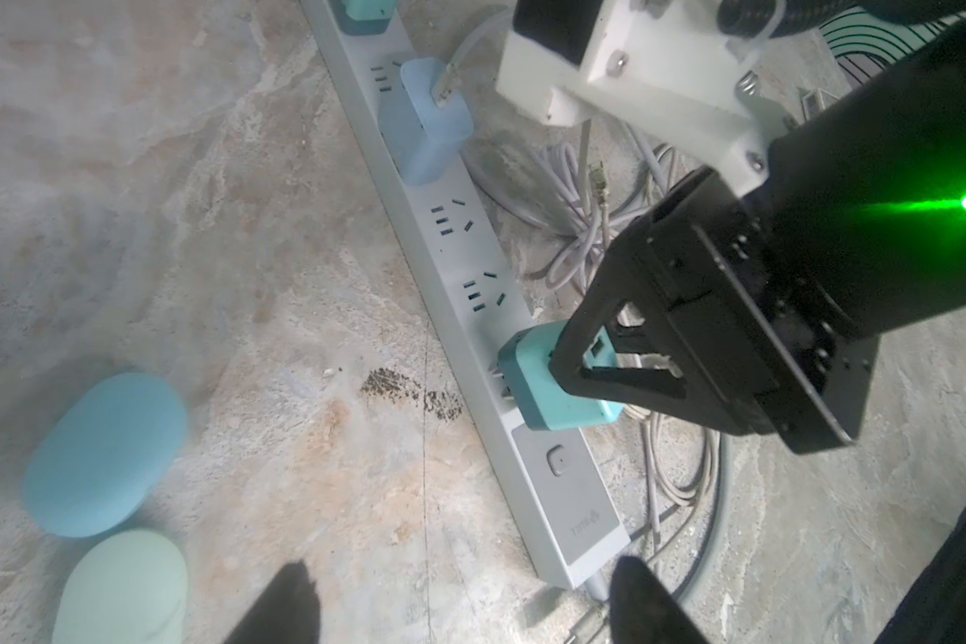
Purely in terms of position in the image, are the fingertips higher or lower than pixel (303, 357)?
Lower.

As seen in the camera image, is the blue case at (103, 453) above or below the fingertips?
Above.

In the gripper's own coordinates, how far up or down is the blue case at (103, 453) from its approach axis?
Down by 5.2 cm.

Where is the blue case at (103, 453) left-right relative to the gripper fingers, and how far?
Left by 13.5 cm.

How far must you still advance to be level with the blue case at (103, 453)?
8.4 cm.

